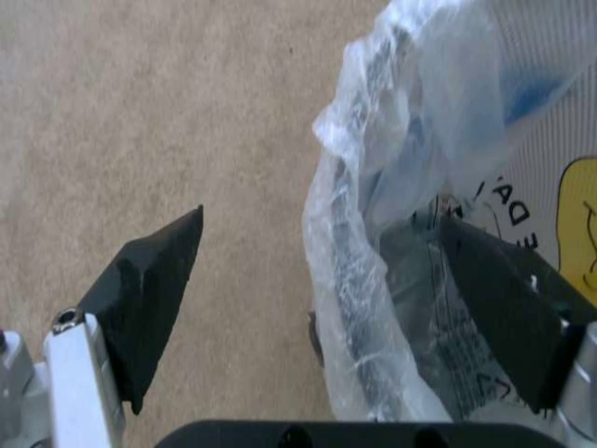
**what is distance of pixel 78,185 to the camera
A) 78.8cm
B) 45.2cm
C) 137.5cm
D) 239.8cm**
B) 45.2cm

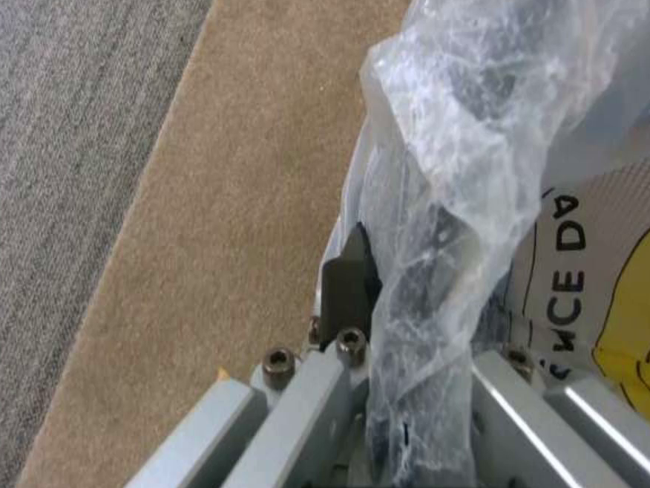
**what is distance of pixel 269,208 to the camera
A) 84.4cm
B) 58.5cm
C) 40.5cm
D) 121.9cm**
C) 40.5cm

